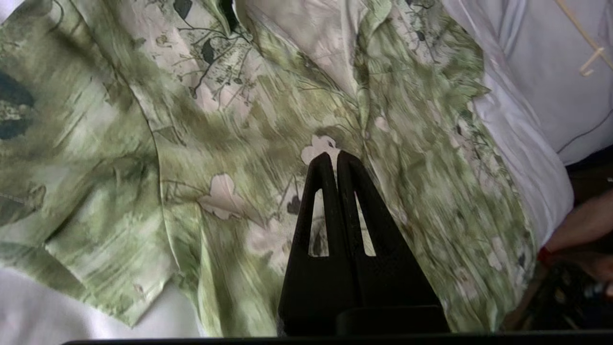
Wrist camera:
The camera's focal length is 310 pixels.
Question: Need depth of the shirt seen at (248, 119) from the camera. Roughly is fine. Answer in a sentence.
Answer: In camera coordinates, the shirt seen at (248, 119) has a depth of 30 cm.

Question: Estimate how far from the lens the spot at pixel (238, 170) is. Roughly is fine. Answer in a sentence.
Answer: The distance from the camera to the spot at pixel (238, 170) is 27 cm.

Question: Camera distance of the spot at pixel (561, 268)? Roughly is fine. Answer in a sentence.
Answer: The distance from the camera to the spot at pixel (561, 268) is 54 cm.

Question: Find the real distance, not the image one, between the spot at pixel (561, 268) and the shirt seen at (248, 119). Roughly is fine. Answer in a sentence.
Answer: The segment joining the spot at pixel (561, 268) and the shirt seen at (248, 119) has a length of 60 cm.

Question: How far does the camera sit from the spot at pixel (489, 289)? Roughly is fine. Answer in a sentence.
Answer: Seen from the camera, the spot at pixel (489, 289) lies at a depth of 40 cm.

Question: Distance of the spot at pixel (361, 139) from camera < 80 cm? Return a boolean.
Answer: True

